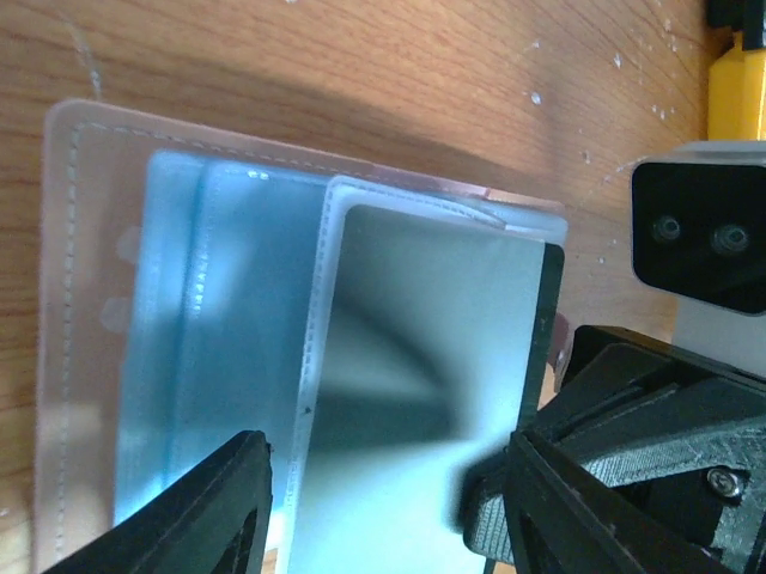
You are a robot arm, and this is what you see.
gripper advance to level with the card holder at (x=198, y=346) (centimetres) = 1.3
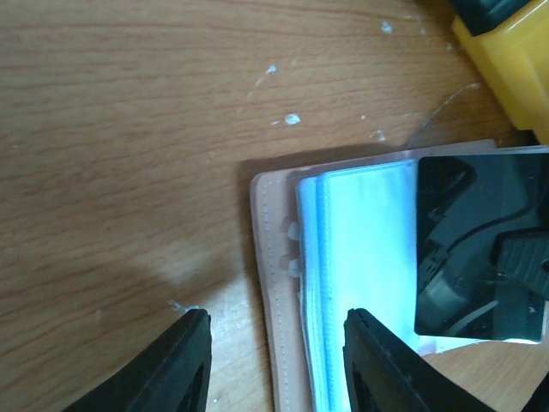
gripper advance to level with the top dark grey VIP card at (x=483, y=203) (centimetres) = 5.9
